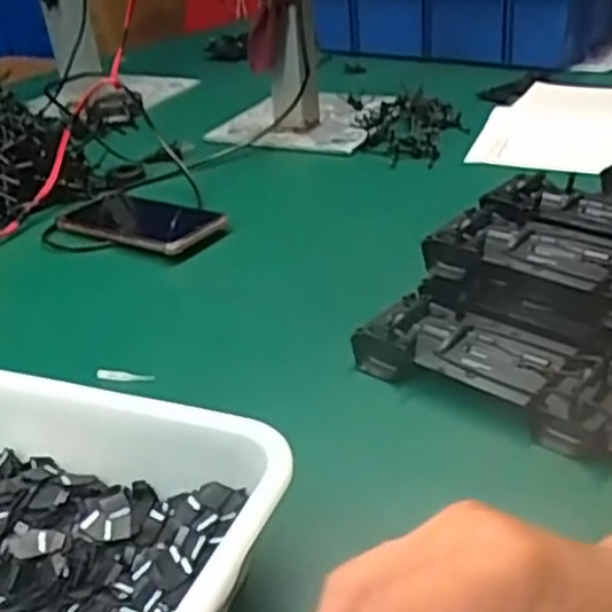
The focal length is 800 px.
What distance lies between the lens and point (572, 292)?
506 millimetres

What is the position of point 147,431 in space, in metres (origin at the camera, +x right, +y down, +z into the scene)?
(-0.082, 0.065, 0.410)

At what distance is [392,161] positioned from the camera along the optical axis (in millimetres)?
866

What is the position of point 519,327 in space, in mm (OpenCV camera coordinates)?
(140, 14, 518)

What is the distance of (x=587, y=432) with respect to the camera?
1.432ft

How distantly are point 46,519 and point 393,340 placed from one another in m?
0.237

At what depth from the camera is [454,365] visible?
0.489 metres

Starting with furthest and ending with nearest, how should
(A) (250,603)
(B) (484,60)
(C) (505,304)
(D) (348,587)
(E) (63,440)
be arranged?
(B) (484,60) → (C) (505,304) → (E) (63,440) → (A) (250,603) → (D) (348,587)

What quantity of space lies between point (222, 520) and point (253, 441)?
0.041 m

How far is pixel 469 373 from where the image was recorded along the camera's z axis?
481 mm

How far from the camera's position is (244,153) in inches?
36.22

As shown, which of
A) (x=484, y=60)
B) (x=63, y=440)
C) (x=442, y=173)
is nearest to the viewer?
(x=63, y=440)

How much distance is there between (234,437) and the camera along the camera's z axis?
1.272 ft

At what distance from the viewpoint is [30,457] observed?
0.454 m

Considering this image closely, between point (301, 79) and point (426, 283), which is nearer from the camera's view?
point (426, 283)

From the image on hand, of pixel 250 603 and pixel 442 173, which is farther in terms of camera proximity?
pixel 442 173

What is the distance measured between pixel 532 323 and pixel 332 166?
432 millimetres

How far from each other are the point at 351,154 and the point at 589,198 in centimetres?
34.5

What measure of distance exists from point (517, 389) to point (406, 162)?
0.449 metres

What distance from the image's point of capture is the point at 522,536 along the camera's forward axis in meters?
0.232

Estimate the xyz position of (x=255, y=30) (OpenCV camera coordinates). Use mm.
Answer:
(-57, -310, 902)

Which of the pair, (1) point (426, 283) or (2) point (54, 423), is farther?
(1) point (426, 283)

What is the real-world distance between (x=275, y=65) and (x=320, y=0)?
0.442 metres
